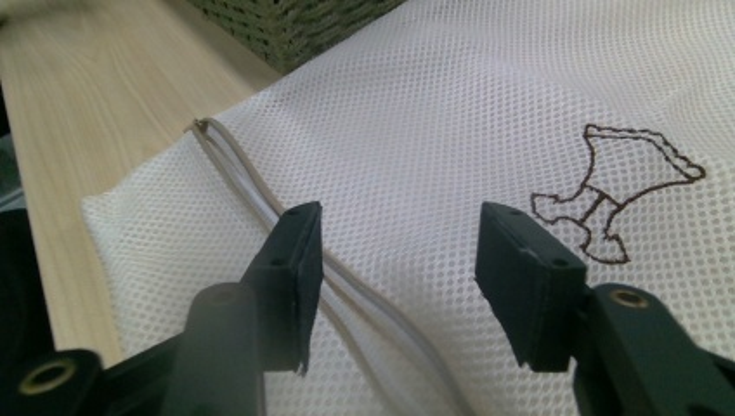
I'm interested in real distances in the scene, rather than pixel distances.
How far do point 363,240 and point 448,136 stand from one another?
0.077 meters

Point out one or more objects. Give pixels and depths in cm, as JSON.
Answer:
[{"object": "small brown outlined emblem", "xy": [614, 196], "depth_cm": 16.7}]

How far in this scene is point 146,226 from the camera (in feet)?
0.631

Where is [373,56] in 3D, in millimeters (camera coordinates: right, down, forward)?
(5, -101, 248)

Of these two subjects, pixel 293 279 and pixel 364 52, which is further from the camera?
pixel 364 52

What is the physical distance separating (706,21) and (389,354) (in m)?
0.280

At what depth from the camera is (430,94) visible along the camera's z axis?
0.223 metres

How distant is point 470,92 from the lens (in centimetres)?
21.9

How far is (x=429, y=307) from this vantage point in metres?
0.148

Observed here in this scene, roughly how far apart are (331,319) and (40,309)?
0.226m

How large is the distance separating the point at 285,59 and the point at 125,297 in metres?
0.169

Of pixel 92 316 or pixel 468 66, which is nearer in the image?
pixel 92 316

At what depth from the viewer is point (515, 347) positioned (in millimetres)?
83

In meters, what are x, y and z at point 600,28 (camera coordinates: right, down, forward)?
(0.151, -0.116, 0.240)

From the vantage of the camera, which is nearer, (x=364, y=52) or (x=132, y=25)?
(x=364, y=52)

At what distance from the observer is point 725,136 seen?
18.0 cm

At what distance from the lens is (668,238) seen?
153mm

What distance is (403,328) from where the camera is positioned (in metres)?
0.145
